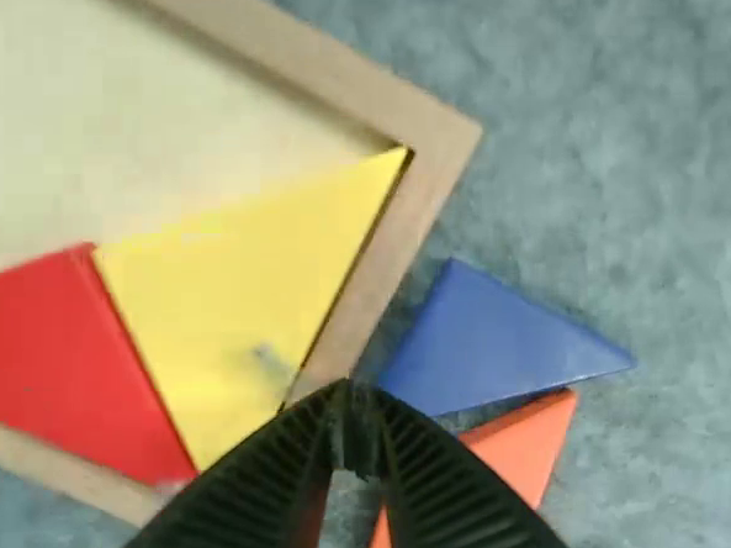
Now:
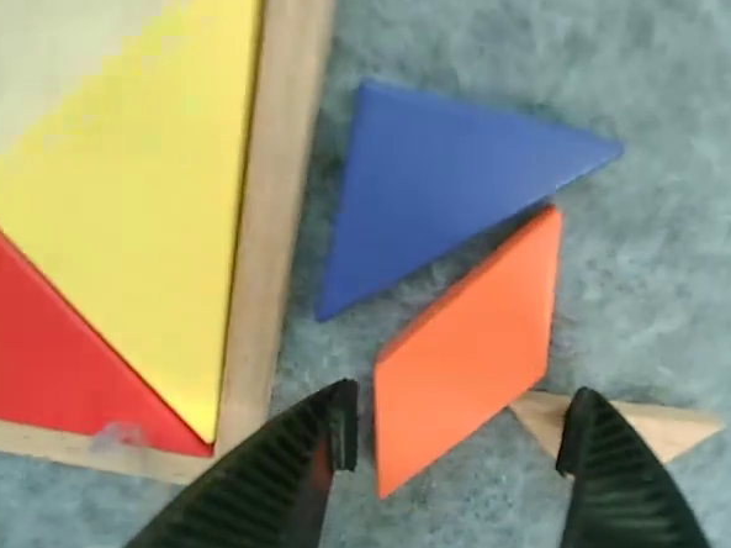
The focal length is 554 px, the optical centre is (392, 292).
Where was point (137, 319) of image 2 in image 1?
[200, 396]
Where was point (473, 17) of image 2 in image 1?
[545, 233]
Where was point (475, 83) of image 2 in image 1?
[533, 279]
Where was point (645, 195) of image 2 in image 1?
[642, 396]
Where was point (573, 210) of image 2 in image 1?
[584, 394]
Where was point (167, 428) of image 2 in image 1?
hidden
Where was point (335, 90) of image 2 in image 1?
[424, 255]
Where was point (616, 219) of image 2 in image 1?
[616, 409]
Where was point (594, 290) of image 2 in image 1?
[586, 461]
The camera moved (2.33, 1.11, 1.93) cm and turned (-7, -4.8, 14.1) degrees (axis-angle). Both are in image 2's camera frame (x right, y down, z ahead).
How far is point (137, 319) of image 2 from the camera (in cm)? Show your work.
Match in image 1: (200, 396)
Lens distortion: small
Corrected for the turn = (200, 396) rotated by (7, 4.8, -14.1) degrees = (275, 362)
Parallax in x = 275 - 137 = 138 px
Pixels from centre = 275 - 392 = -117 px
Depth = (focal length · move right - pixels from centre · move ahead) / parallax = (554 · 2.33 - (-117) · 1.93) / 138 = (1290.82 - (-225.81)) / 138 = 1516.63 / 138 = 11.0 cm
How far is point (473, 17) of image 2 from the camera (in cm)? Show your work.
Match in image 1: (545, 233)
Lens distortion: small
Corrected for the turn = (545, 233) rotated by (7, 4.8, -14.1) degrees = (572, 118)
Parallax in y = 118 - 17 = 101 px
Pixels from centre = 118 - 292 = -174 px
Depth = (focal length · move down - pixels from centre · move ahead) / parallax = (554 · 1.11 - (-174) · 1.93) / 101 = (614.94 - (-335.82)) / 101 = 950.76 / 101 = 9.4 cm
